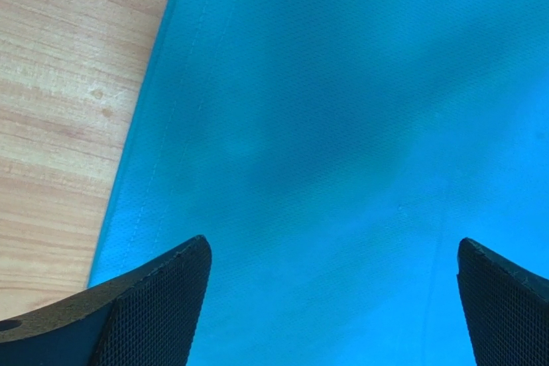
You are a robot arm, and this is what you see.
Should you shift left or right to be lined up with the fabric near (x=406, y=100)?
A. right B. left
A
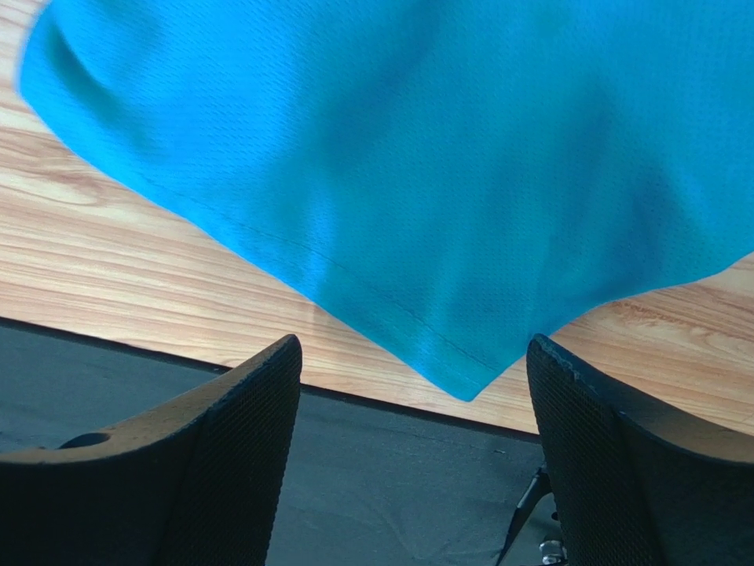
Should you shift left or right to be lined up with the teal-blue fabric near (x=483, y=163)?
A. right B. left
A
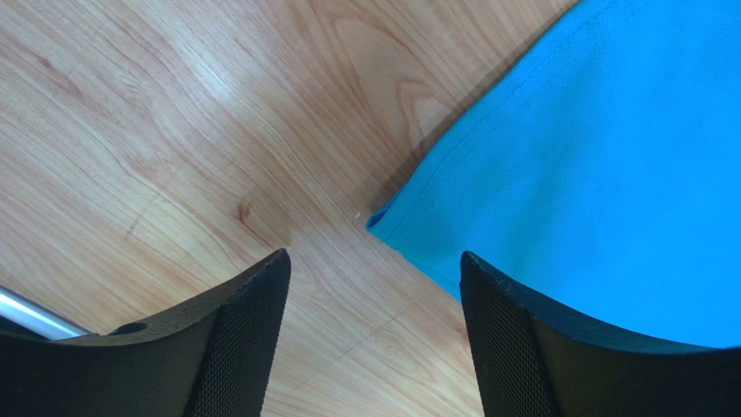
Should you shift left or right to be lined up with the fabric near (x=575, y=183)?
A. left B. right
B
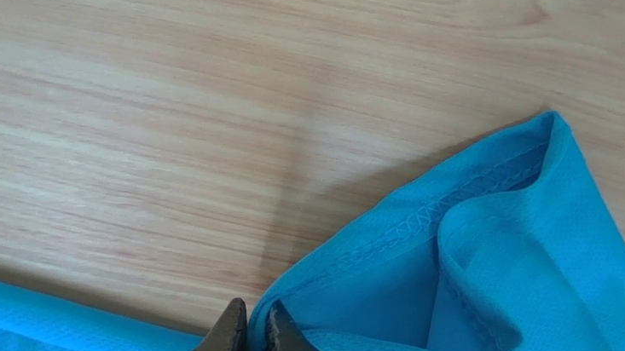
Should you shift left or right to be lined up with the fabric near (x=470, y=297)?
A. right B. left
A
